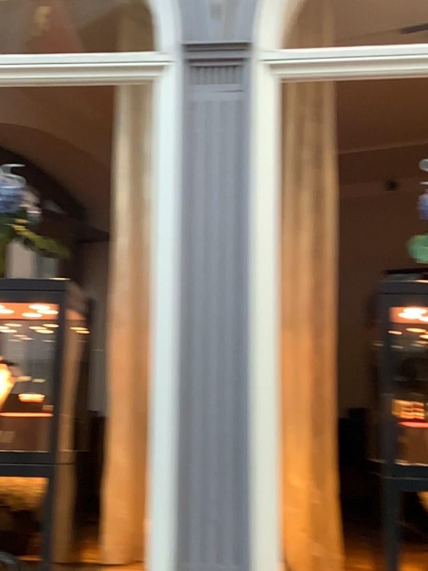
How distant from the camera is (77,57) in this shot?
3.56 meters

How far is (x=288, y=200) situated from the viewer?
339cm

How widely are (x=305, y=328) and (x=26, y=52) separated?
7.49ft

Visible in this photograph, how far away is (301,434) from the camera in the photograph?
326 centimetres

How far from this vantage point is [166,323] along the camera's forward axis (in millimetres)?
3278

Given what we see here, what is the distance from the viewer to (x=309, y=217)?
3360 millimetres

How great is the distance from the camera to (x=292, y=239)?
336 centimetres

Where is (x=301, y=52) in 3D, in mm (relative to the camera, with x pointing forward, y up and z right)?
(3433, 893, 336)

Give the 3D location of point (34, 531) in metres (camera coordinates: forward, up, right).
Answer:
(4.27, -1.17, -0.85)

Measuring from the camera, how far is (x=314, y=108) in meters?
3.45

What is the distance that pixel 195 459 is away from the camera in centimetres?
326

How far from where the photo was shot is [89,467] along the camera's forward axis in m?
4.23

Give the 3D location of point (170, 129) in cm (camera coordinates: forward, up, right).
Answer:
(340, 60, -17)
